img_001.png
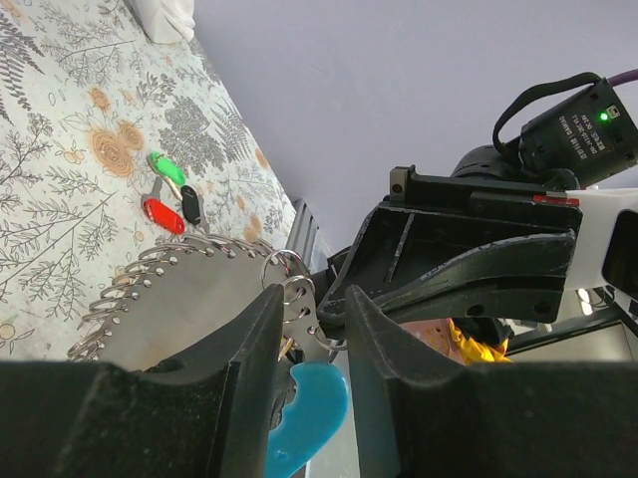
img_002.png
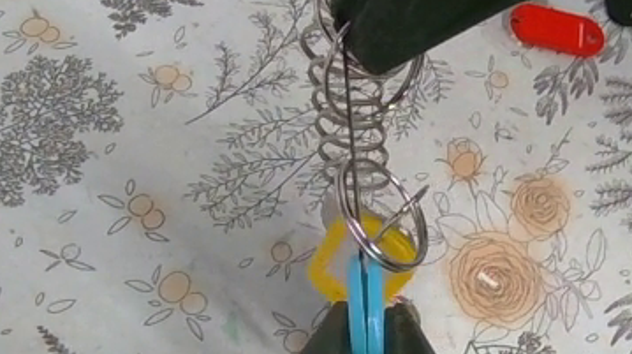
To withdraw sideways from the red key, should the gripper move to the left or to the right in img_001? Right.
